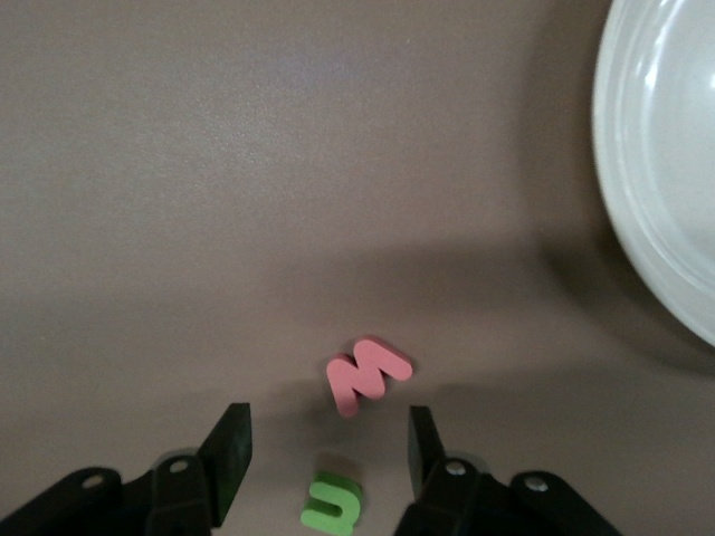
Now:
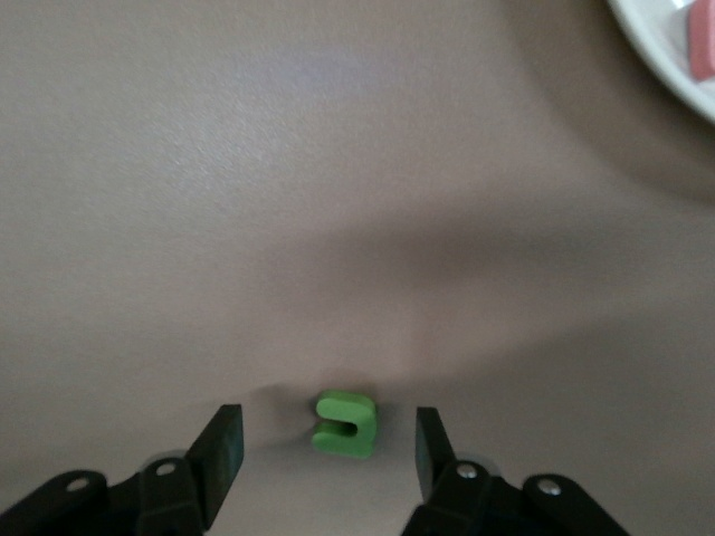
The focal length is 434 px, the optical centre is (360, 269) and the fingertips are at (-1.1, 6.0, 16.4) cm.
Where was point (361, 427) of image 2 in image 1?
[345, 508]
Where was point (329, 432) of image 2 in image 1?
[316, 510]
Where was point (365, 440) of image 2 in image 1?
[350, 522]
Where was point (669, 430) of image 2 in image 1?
out of view
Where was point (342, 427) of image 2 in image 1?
[328, 507]
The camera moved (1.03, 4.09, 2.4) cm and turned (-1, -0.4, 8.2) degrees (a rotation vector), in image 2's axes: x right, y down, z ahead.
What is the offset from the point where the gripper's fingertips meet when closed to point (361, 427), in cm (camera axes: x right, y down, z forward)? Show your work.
Same point in image 1: (345, 508)
Lens distortion: small
Without the rotation = (345, 508) rotated by (1, 0.4, -8.2) degrees = (382, 498)
Shift in y = 498 - 427 = 71 px
Pixels from centre = 498 - 269 = 229 px
Depth = (focal length × move down - pixels from centre × move ahead) / shift = (434 × 4.09 - 229 × 2.4) / 71 = (1775.06 - 549.6) / 71 = 1225.46 / 71 = 17.3 cm
Right of the camera = (x - centre x) × depth / focal length = (361 - 360) × 17.3 / 434 = 0.0 cm
Down from the camera = (y - centre y) × depth / focal length = (427 - 269) × 17.3 / 434 = 6.3 cm
From the fingertips = (right, down, depth) - fingertips = (0.0, 6.3, 17.3) - (-1.1, 6.0, 16.4) = (1.1, 0.3, 0.9) cm
Between the fingers? maybe
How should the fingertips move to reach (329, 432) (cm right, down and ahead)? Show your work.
Same point in image 1: (316, 510)
Lens distortion: small
Without the rotation = (316, 510) rotated by (1, 0.4, -8.2) degrees = (353, 504)
Shift in y = 504 - 432 = 72 px
Pixels from centre = 504 - 269 = 235 px
Depth = (focal length × move down - pixels from centre × move ahead) / shift = (434 × 4.09 - 235 × 2.4) / 72 = (1775.06 - 564) / 72 = 1211.06 / 72 = 16.8 cm
Right of the camera = (x - centre x) × depth / focal length = (329 - 360) × 16.8 / 434 = -1.2 cm
Down from the camera = (y - centre y) × depth / focal length = (432 - 269) × 16.8 / 434 = 6.3 cm
From the fingertips = (right, down, depth) - fingertips = (-1.2, 6.3, 16.8) - (-1.1, 6.0, 16.4) = (-0.1, 0.3, 0.4) cm
Between the fingers? yes
